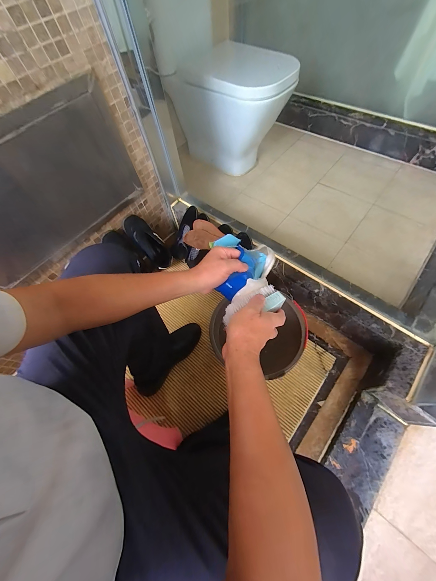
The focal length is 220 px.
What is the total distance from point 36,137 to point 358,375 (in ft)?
3.829

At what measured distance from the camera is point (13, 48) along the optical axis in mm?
481

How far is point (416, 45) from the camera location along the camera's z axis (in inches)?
40.84

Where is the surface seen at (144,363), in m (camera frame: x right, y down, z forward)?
(-0.218, 0.216, 0.652)

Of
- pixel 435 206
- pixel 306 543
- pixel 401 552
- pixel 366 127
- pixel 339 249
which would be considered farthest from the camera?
pixel 366 127

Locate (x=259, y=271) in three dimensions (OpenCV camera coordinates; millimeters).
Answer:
(96, -44, 516)

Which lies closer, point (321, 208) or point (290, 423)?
point (290, 423)

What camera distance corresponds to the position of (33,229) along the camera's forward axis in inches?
25.01

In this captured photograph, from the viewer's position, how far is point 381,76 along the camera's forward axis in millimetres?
1154

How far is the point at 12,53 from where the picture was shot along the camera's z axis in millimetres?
481

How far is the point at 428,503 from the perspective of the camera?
58.2 cm

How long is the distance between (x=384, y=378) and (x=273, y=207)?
0.871 metres

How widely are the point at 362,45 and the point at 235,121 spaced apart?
0.746 meters

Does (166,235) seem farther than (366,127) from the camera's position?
No

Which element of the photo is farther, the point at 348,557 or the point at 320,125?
the point at 320,125

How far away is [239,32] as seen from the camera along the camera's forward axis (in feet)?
3.703

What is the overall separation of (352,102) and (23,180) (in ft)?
5.527

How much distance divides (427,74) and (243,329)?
1680 millimetres

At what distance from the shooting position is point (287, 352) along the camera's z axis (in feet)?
2.098

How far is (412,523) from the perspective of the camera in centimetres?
56.6

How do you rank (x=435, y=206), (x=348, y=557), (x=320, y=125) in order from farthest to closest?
(x=320, y=125) > (x=435, y=206) > (x=348, y=557)

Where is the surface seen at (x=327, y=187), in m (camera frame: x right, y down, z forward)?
(0.586, -0.555, 1.186)

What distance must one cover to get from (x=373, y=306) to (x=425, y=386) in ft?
0.779
